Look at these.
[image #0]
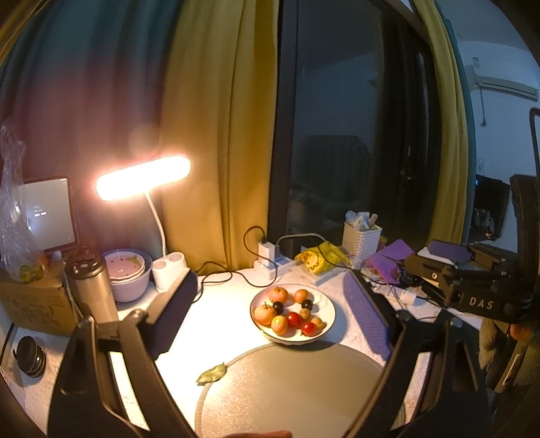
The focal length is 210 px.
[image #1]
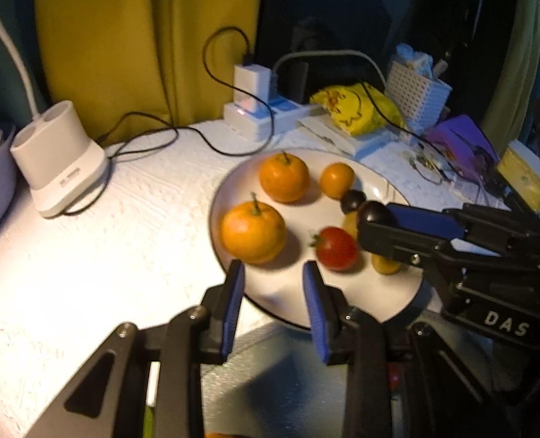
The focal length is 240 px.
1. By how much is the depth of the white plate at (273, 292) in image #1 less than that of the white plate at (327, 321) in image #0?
216mm
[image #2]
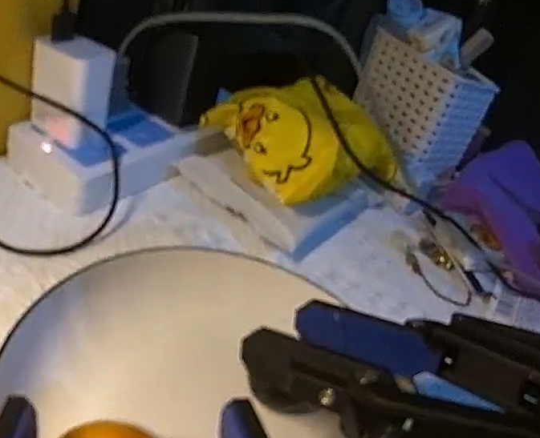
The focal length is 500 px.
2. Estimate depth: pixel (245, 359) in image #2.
183mm
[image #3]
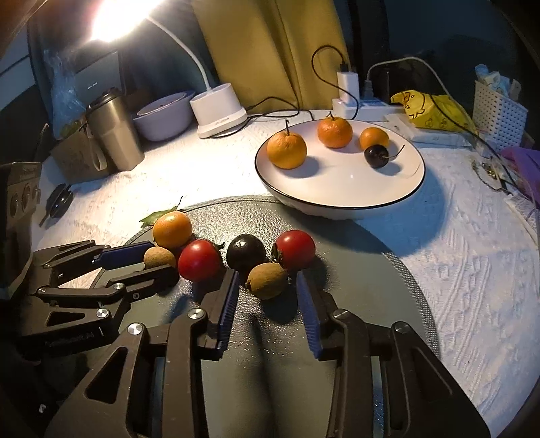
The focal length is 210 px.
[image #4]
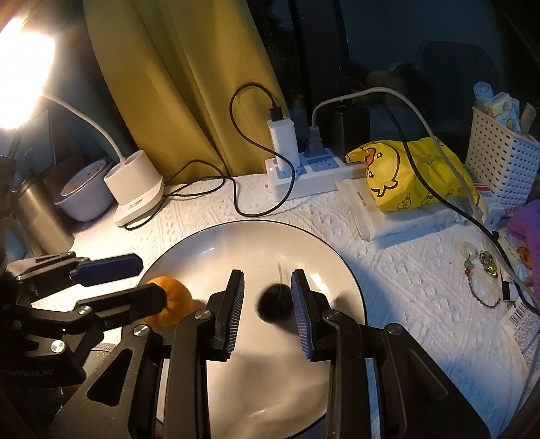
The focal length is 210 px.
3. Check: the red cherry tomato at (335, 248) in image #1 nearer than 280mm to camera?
yes
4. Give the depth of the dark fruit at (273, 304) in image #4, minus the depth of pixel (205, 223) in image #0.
-335mm
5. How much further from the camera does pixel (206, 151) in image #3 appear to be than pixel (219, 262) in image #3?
169mm
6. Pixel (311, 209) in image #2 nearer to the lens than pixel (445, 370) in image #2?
no
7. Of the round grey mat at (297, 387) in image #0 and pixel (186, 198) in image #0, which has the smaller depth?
the round grey mat at (297, 387) in image #0
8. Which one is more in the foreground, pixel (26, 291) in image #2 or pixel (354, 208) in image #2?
pixel (26, 291) in image #2
